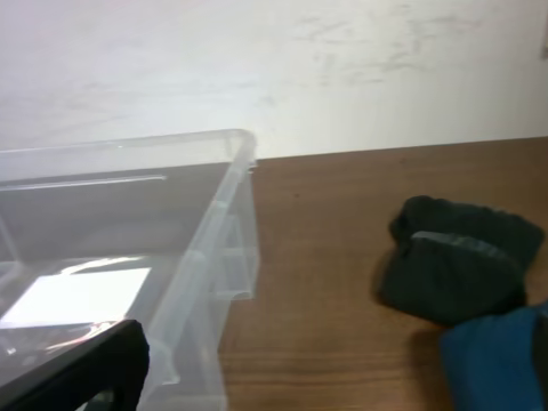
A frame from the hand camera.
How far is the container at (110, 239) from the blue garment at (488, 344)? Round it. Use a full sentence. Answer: The actual distance between the container at (110, 239) and the blue garment at (488, 344) is close to 38 cm.
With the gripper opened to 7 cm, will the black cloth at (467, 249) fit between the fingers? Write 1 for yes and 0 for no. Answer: 0
